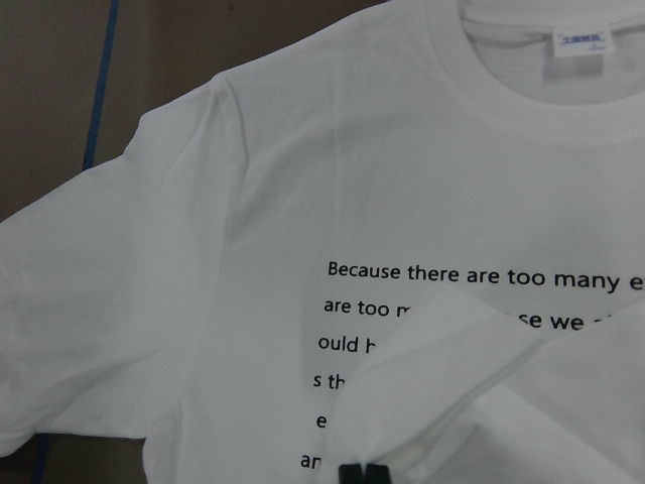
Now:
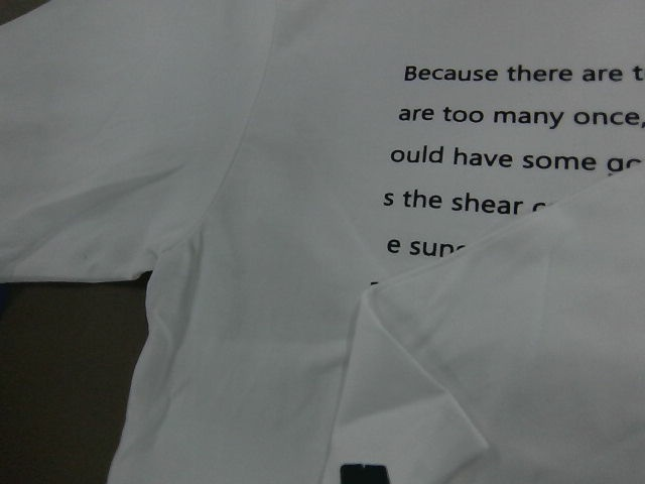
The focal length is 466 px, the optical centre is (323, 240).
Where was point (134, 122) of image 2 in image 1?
[127, 302]
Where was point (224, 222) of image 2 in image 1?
[197, 394]
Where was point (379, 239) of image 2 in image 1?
[310, 417]
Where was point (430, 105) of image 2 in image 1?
[348, 299]
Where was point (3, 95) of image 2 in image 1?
[29, 272]
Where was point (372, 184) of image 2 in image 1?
[305, 366]
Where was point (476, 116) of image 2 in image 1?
[383, 310]
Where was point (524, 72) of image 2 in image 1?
[421, 271]
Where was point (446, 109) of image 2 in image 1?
[360, 303]
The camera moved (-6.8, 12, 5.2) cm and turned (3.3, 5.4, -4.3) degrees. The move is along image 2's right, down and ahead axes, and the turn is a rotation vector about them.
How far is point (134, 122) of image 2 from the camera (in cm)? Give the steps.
Match in image 1: (127, 302)
Lens distortion: small
Corrected for the turn = (127, 302) rotated by (-3.3, -5.4, 4.3) degrees = (66, 316)
Parallax in y = 316 - 122 = 194 px
Pixels from centre = 316 - 240 = 76 px
Depth = (focal length · move down - pixels from centre · move ahead) / parallax = (466 · 12 - 76 · 5.2) / 194 = (5592 - 395.2) / 194 = 5196.8 / 194 = 26.8 cm
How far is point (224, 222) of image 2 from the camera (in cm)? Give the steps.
Match in image 1: (197, 394)
Lens distortion: small
Corrected for the turn = (197, 394) rotated by (-3.3, -5.4, 4.3) degrees = (132, 418)
Parallax in y = 418 - 222 = 196 px
Pixels from centre = 418 - 240 = 178 px
Depth = (focal length · move down - pixels from centre · move ahead) / parallax = (466 · 12 - 178 · 5.2) / 196 = (5592 - 925.6) / 196 = 4666.4 / 196 = 23.8 cm
